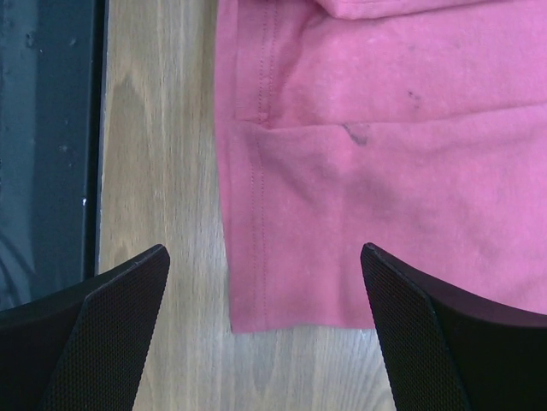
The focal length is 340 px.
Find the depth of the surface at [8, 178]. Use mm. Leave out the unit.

224

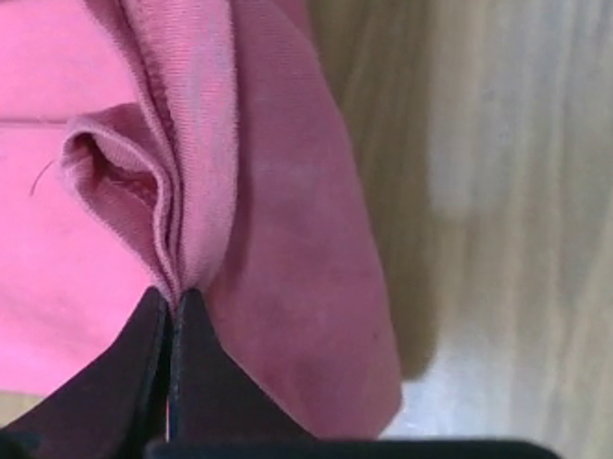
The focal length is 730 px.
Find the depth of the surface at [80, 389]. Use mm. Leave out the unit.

90

